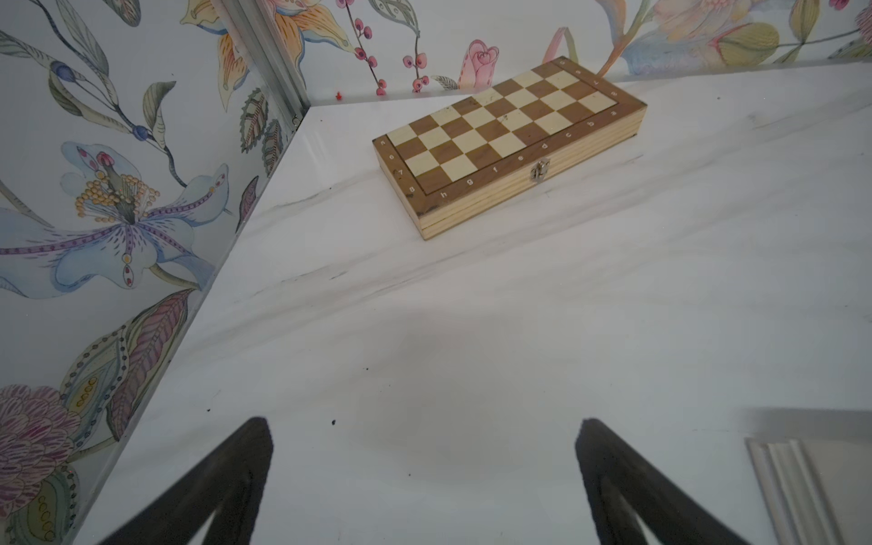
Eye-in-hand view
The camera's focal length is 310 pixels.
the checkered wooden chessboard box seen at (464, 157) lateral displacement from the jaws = right: 3.0 centimeters
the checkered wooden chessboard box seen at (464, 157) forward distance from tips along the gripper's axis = 22.9 centimeters
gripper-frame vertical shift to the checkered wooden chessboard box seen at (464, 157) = up: 4.4 centimeters
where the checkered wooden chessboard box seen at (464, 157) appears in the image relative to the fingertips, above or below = above
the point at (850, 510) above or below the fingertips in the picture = below
